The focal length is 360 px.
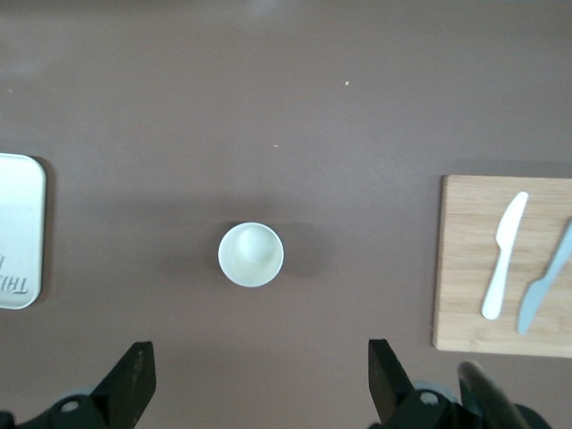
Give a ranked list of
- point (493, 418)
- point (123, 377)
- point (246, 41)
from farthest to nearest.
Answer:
point (246, 41), point (123, 377), point (493, 418)

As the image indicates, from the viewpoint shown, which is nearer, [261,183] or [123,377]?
[123,377]

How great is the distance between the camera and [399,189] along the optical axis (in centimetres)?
49.2

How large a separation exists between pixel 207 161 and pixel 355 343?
0.325 meters

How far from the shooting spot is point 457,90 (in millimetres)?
480

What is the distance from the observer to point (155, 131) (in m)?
0.503

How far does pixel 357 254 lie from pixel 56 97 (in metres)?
0.475

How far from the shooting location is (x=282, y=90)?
491 mm

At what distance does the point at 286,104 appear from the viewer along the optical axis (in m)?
0.492

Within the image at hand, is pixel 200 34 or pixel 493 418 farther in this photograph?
pixel 200 34

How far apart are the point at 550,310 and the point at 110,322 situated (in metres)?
0.605

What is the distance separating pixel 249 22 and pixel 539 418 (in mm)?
515

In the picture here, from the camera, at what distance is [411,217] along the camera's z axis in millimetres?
493

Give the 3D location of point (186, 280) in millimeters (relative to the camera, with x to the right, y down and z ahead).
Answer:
(-141, 93, 512)

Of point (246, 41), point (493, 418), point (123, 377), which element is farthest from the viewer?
point (246, 41)

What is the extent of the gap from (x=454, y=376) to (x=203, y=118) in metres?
0.498

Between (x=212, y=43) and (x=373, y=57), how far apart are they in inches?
8.57

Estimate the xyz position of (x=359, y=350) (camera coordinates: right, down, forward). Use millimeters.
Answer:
(102, 190, 505)

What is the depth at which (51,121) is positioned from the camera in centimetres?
50.9

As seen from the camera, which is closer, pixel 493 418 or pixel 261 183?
pixel 493 418

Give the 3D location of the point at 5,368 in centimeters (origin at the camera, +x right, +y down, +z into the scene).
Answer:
(-41.4, 22.7, 53.0)

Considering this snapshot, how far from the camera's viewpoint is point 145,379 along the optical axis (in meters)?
0.139

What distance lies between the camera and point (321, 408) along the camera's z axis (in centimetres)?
51.2
